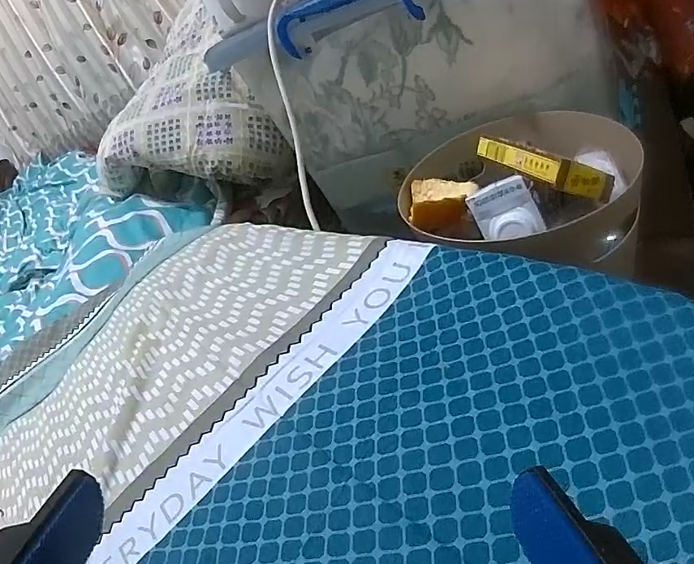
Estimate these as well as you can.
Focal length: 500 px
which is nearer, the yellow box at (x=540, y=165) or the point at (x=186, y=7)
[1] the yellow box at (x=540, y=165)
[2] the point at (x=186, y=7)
[1]
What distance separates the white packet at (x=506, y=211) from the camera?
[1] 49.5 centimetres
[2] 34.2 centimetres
[2]
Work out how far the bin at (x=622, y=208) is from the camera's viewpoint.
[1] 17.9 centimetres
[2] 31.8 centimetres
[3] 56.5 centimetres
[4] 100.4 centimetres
[2]
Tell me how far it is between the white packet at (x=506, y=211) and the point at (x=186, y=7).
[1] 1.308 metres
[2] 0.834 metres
[2]
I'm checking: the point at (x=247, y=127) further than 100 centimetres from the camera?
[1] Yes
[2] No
[2]
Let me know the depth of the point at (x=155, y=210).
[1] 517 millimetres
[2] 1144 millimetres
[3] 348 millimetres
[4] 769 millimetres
[4]
